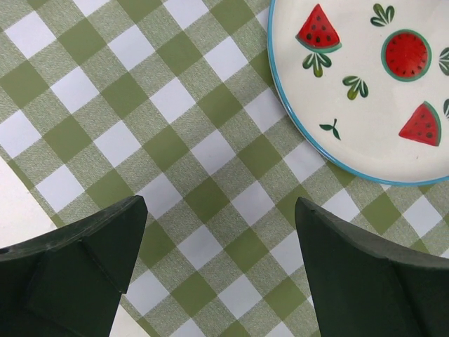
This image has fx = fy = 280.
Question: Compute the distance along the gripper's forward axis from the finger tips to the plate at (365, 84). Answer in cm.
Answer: 9.9 centimetres

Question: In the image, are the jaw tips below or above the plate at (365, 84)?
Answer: Below

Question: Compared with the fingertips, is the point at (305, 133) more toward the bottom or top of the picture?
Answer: Top

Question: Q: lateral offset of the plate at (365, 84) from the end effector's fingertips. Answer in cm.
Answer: Right 10.7 centimetres

